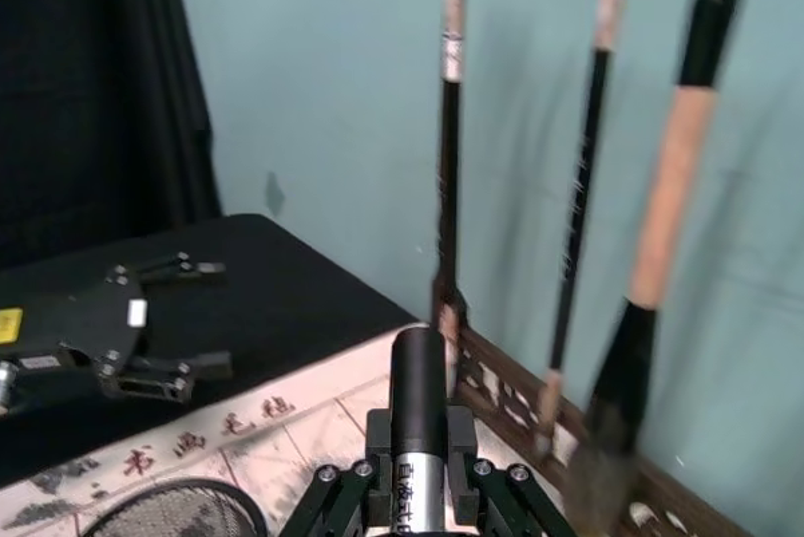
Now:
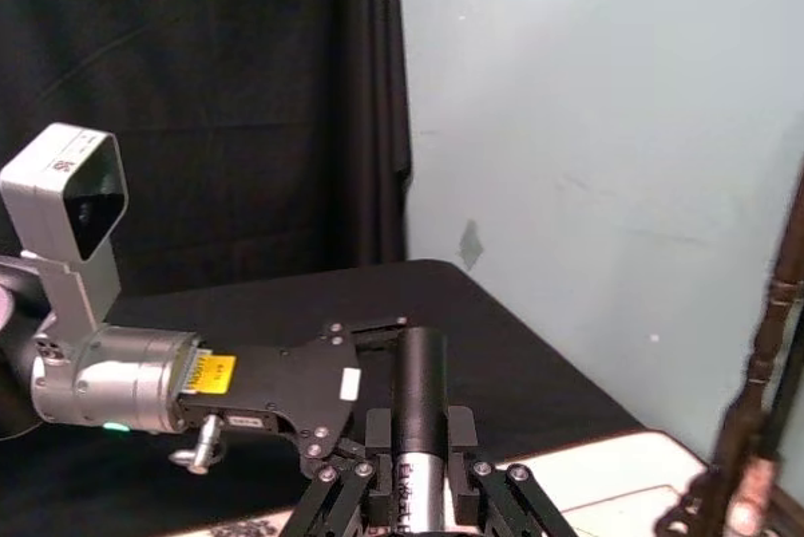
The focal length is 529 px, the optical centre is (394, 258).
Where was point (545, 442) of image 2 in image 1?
[343, 344]
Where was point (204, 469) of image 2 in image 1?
[2, 408]
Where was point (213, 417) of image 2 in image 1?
[5, 363]
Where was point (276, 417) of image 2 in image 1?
[68, 351]
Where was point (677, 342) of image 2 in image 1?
[430, 246]
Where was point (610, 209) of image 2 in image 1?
[372, 145]
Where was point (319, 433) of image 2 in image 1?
[110, 355]
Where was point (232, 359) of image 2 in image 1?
[18, 311]
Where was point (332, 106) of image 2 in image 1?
[116, 68]
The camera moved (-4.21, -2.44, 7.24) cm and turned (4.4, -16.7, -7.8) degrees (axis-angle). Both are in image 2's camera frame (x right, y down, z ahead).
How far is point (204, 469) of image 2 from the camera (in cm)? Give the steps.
In image 1: (2, 408)
Lens distortion: small
Without the rotation = (2, 408) rotated by (-4.4, 16.7, 7.8) degrees = (182, 388)
Parallax in y = 388 - 469 = -81 px
Pixels from centre = 388 - 258 = 130 px
Depth = (focal length * move down - pixels from centre * move ahead) / parallax = (529 * (-2.44) - 130 * 7.24) / (-81) = (-1290.76 - 941.2) / (-81) = -2231.96 / (-81) = 27.6 cm
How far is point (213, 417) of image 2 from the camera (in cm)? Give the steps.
In image 1: (5, 363)
Lens distortion: small
Without the rotation = (5, 363) rotated by (-4.4, 16.7, 7.8) degrees = (191, 350)
Parallax in y = 350 - 417 = -67 px
Pixels from centre = 350 - 258 = 92 px
Depth = (focal length * move down - pixels from centre * move ahead) / parallax = (529 * (-2.44) - 92 * 7.24) / (-67) = (-1290.76 - 666.08) / (-67) = -1956.84 / (-67) = 29.2 cm
